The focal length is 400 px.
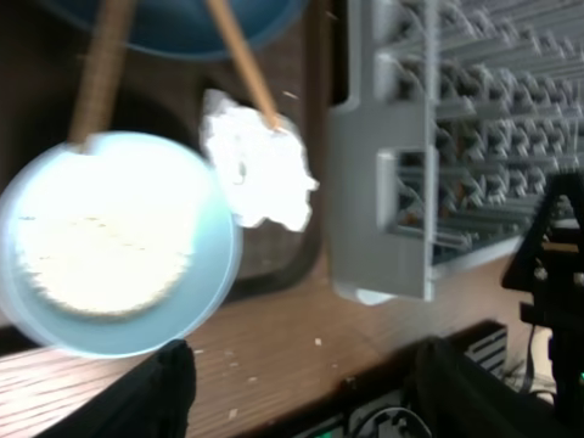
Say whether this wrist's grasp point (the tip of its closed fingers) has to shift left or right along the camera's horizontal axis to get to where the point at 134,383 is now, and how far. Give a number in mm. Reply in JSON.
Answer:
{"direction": "left", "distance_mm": 30}

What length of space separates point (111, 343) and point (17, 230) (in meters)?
0.08

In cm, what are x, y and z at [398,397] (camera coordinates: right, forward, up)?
(10.7, 39.2, -17.9)

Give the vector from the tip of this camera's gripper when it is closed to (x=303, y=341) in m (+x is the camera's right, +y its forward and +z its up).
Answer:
(0.009, 0.252, -0.073)

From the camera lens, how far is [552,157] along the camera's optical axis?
0.54 meters

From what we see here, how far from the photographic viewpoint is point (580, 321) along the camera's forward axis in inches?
8.83

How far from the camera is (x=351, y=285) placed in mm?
336

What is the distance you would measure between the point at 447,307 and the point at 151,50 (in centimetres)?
41.5

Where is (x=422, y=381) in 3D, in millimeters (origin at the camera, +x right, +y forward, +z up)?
(32, 94, -39)

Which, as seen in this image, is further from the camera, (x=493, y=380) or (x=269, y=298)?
(x=269, y=298)

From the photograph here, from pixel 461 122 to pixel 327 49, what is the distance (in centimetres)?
18.4

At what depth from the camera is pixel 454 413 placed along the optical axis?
7.5 centimetres

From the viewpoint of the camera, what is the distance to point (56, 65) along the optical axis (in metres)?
0.22

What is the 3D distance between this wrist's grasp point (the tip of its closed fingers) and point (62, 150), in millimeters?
164

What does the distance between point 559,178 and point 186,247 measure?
0.23 m

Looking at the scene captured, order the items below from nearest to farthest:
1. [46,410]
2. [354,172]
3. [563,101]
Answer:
[46,410]
[354,172]
[563,101]

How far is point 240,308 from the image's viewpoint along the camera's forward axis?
0.31 meters

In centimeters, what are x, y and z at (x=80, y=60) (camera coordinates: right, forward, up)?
(-11.9, 22.6, 9.0)

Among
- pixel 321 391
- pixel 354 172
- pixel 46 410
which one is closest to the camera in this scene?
pixel 46 410

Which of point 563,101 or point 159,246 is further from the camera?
point 563,101

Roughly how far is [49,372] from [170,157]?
148 mm

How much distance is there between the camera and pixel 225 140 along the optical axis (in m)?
0.26

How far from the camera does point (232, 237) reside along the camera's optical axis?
24.5cm

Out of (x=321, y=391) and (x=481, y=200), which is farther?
(x=481, y=200)

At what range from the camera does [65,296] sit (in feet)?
0.71

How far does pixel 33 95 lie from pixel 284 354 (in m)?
0.26

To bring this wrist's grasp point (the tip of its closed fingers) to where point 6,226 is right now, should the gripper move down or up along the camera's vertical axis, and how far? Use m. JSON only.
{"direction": "up", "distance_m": 0.030}
